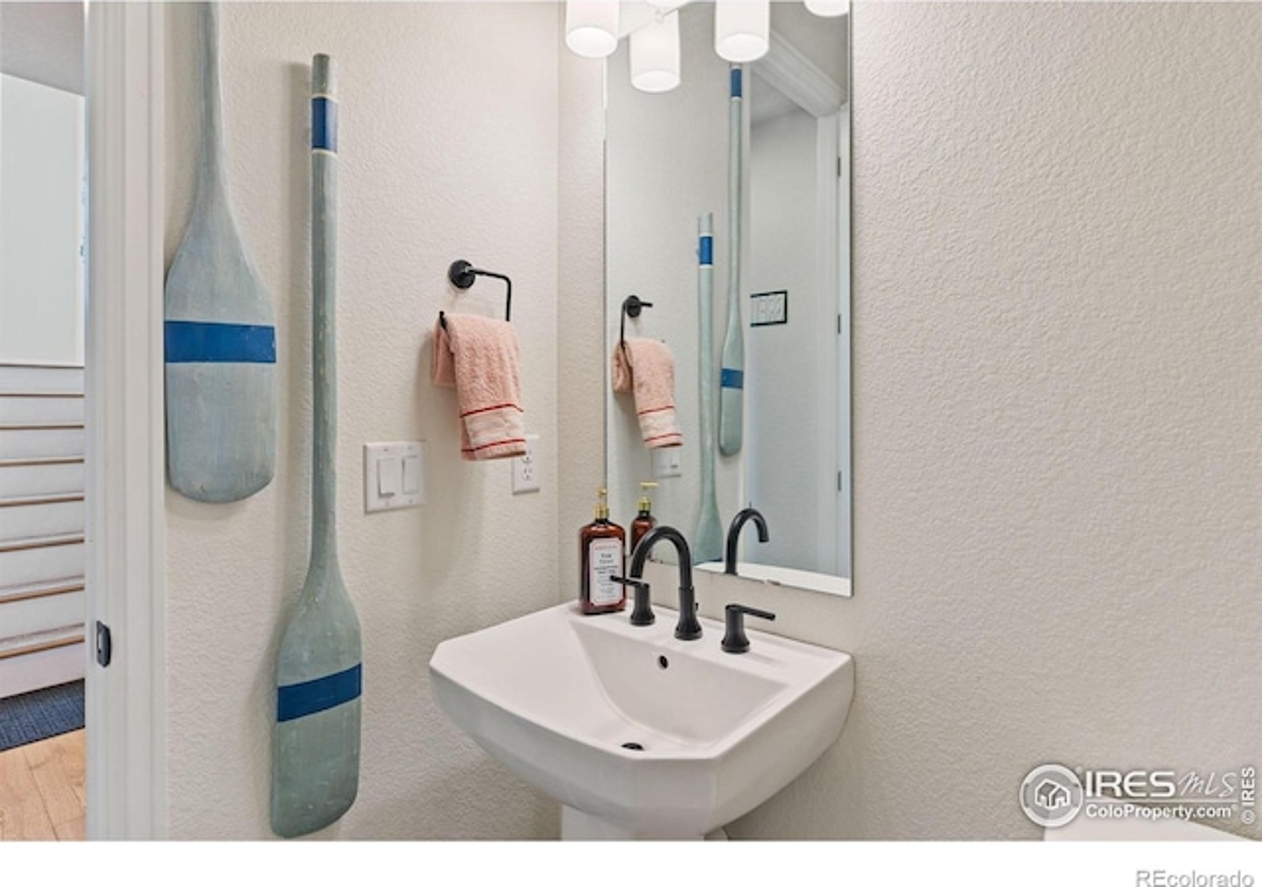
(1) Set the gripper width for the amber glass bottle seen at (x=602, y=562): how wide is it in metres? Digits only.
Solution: 0.09
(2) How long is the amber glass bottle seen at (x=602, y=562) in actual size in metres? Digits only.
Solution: 0.23
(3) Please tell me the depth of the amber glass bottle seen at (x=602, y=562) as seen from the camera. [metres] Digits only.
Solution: 1.54
